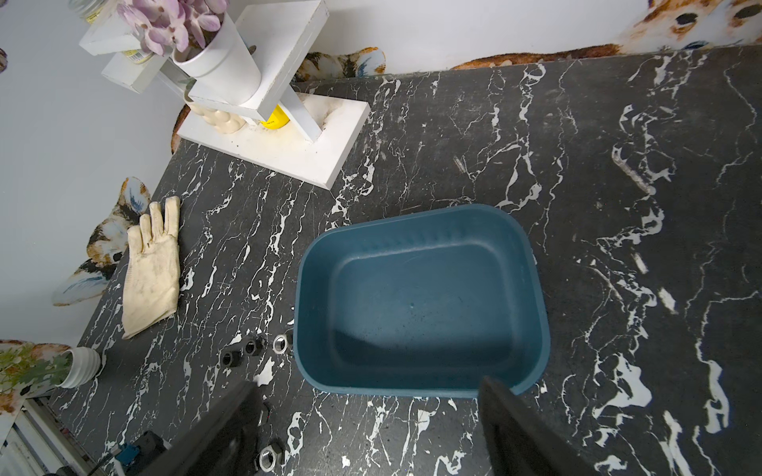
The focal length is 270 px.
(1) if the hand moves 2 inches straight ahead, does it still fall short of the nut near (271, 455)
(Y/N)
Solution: Y
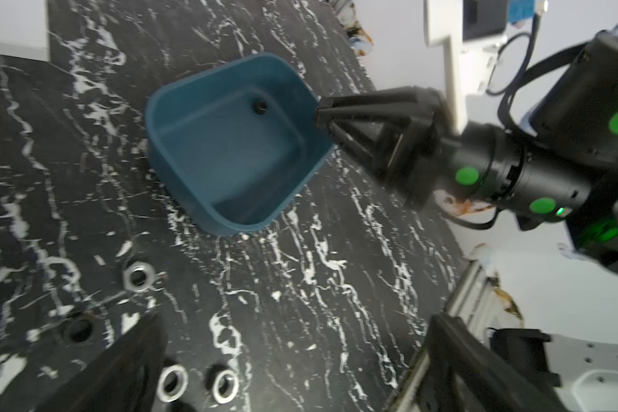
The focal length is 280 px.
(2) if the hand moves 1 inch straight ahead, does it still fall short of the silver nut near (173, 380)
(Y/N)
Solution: Y
